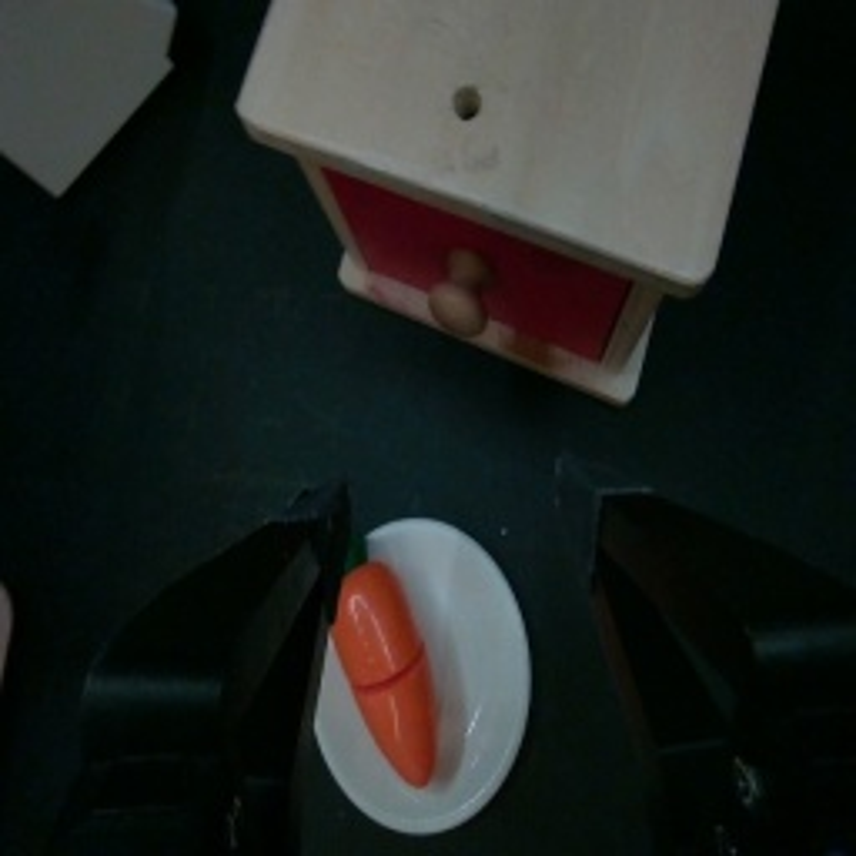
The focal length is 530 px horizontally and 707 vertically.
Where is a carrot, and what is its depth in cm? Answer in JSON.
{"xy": [419, 673], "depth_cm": 22.2}
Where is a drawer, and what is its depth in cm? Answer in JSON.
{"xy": [516, 118], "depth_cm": 15.6}
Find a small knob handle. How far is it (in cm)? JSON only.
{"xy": [456, 305], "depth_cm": 20.1}
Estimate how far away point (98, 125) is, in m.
0.316
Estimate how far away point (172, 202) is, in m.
0.317
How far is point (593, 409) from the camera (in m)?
0.247
